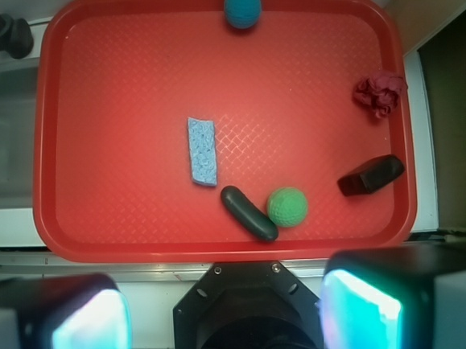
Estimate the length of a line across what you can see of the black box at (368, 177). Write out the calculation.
Actual size ~ 6.5 cm
Edge pixels: (343, 193), (399, 159)
Size in pixels = sqrt((399 - 343)**2 + (193 - 159)**2) = 66 px
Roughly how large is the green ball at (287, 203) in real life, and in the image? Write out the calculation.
Actual size ~ 4.0 cm
Edge pixels: (287, 187), (287, 227)
Size in pixels = 227 - 187 = 40 px
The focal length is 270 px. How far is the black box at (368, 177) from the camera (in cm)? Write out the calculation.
Depth = focal length * actual size / size in pixels = 270 * 6.5 / 66 = 26.6 cm
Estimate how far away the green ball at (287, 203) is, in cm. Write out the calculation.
Depth = focal length * actual size / size in pixels = 270 * 4.0 / 40 = 27.0 cm
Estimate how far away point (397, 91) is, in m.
0.27
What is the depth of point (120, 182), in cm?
28.9
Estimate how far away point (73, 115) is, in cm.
29.3
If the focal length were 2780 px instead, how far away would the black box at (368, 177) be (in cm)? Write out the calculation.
Depth = focal length * actual size / size in pixels = 2780 * 6.5 / 66 = 273.8 cm
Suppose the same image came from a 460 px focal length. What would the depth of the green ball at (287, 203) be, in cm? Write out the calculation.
Depth = focal length * actual size / size in pixels = 460 * 4.0 / 40 = 46.0 cm
